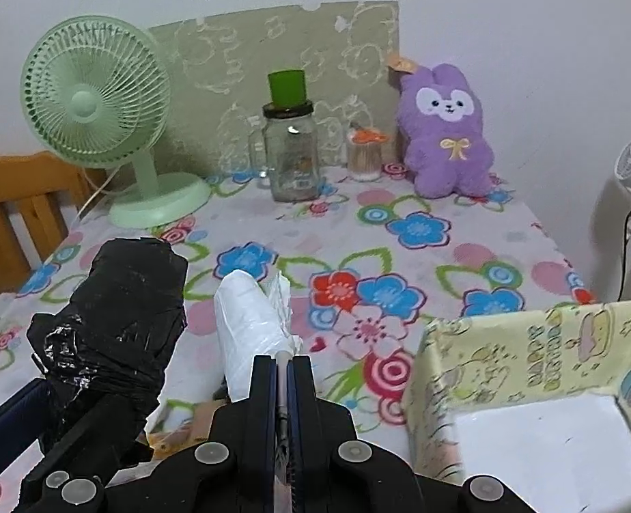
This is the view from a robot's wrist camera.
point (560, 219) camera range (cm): 77.9
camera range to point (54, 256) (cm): 54.8
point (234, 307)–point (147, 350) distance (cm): 3.7
